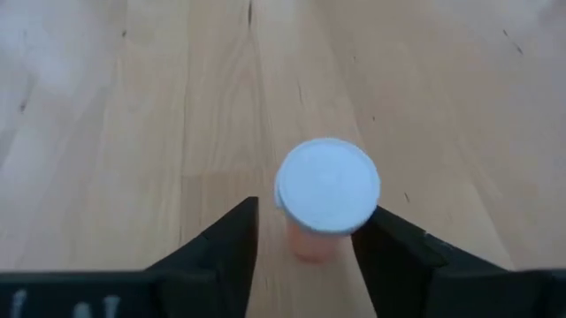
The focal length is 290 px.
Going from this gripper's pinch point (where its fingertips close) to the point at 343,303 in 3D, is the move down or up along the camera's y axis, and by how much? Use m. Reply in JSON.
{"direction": "down", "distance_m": 0.040}

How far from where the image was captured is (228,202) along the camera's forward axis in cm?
13.7

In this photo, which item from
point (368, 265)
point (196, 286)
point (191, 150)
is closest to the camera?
point (196, 286)

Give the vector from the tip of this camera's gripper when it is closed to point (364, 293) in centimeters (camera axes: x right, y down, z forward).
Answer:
(2.3, 3.6, 0.8)

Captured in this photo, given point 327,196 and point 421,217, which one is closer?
point 327,196

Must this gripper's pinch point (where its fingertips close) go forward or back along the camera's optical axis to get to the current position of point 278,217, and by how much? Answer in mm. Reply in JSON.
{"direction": "forward", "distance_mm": 24}

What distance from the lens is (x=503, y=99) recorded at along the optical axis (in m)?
0.159

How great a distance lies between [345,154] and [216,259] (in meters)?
0.040

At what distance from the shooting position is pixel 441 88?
164mm

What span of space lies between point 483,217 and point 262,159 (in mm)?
106

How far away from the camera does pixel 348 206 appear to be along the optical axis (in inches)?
2.72

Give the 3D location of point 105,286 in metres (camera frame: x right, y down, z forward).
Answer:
(-0.022, 0.016, 0.036)

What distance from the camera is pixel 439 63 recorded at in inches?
6.85

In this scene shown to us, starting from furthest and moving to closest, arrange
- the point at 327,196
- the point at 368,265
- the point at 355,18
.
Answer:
the point at 355,18, the point at 368,265, the point at 327,196

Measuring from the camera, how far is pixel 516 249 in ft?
0.402

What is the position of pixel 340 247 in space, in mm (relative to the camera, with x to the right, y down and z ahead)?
(26, 39, 126)

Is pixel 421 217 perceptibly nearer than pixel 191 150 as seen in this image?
Yes

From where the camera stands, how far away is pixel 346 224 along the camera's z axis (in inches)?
2.67

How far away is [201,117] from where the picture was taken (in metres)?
0.161

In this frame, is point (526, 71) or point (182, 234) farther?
point (526, 71)

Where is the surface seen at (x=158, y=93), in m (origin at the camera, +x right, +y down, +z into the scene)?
(-0.073, -0.039, 0.171)

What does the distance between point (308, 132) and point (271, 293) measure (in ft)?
0.262

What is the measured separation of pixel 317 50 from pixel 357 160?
0.129 meters

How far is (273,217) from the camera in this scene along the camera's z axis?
5.24 inches

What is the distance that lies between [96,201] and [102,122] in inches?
1.91

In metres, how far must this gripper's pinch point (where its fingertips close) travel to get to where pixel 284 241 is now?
0.028

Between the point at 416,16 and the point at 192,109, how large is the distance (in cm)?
16.1
